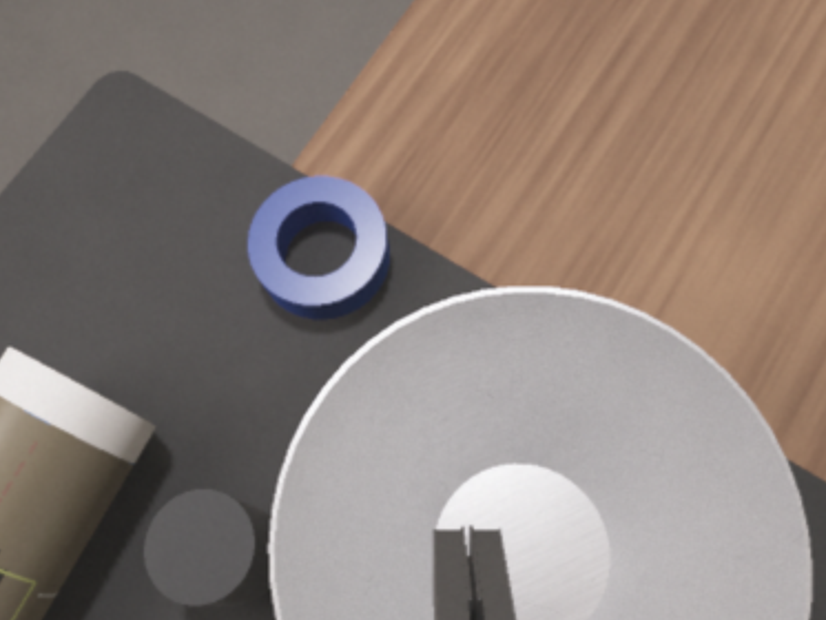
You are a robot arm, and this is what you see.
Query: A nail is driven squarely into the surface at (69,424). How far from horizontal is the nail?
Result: 58 degrees.
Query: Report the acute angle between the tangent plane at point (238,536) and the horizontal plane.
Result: 0 degrees.
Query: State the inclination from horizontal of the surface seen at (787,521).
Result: 71 degrees.
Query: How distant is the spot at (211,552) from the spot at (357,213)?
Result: 138 millimeters.
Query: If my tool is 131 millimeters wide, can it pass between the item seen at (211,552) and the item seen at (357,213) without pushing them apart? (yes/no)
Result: No.
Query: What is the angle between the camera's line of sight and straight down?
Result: 19 degrees.
